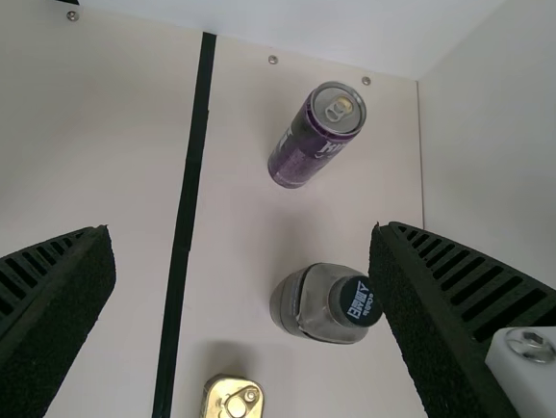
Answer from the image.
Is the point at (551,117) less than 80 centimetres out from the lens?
Yes
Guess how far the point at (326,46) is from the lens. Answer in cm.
51.6 centimetres
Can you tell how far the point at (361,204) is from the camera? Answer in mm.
496 millimetres
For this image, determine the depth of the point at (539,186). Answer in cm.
36.2 centimetres
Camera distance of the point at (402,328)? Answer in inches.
3.6 inches
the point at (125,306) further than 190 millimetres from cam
Yes
